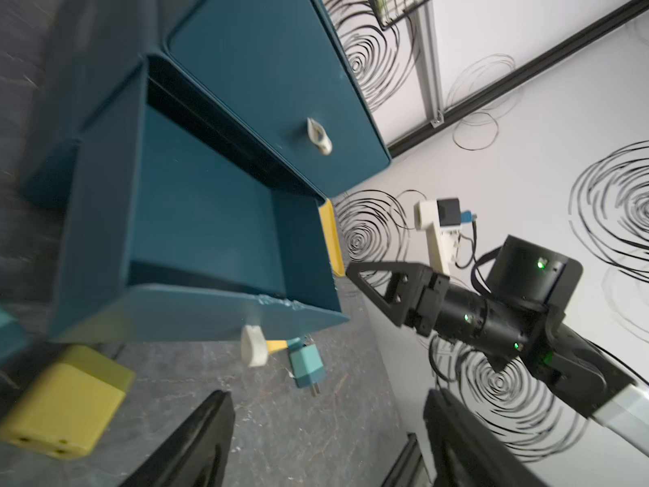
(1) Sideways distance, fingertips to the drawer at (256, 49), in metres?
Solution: Left by 0.039 metres.
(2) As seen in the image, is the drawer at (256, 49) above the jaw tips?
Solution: Yes.
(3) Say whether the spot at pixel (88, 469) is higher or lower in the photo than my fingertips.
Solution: Lower.
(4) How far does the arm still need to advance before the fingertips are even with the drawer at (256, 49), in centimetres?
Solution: 11.6 centimetres.
